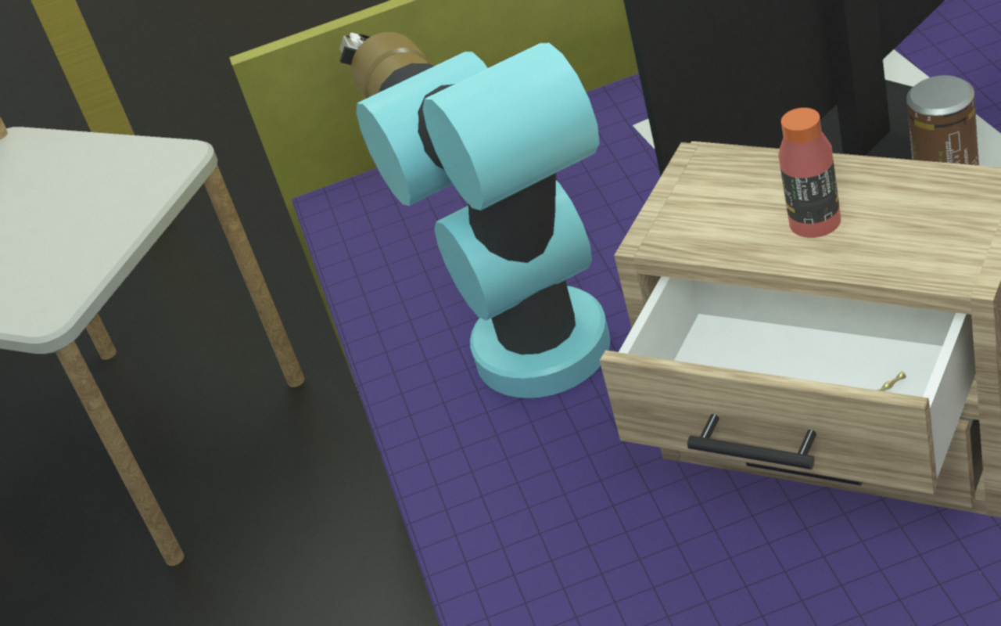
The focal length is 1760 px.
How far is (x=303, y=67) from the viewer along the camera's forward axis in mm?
2106

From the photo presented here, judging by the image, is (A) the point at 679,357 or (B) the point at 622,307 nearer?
(A) the point at 679,357

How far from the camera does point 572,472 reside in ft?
5.41

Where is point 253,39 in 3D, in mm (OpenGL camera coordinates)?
(-519, 575, -3699)

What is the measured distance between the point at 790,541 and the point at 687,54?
0.46 metres

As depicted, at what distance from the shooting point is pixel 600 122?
6.796 feet

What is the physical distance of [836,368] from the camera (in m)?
1.48

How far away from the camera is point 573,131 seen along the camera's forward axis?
148.1cm

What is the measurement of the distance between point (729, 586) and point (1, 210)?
1433mm

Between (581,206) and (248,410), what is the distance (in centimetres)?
100.9

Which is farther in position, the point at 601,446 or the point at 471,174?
the point at 601,446

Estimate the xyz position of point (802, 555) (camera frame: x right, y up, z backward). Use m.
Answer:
(0.260, -0.208, -1.510)

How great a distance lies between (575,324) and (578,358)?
0.05 m

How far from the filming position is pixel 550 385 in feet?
5.64

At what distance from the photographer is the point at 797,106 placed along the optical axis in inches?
71.31

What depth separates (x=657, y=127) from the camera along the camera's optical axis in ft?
5.39

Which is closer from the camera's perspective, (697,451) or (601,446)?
(697,451)
